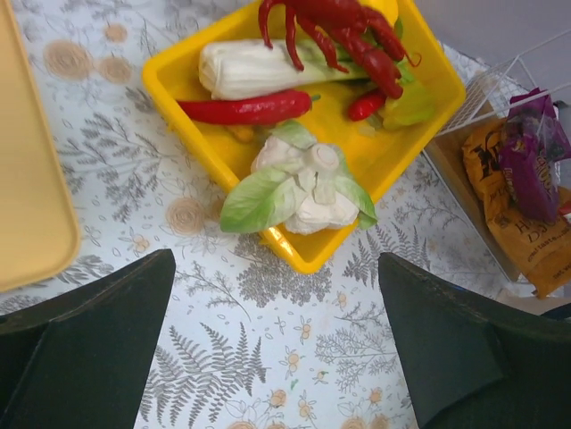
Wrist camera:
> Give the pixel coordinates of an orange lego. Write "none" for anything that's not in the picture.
none
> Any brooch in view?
nope
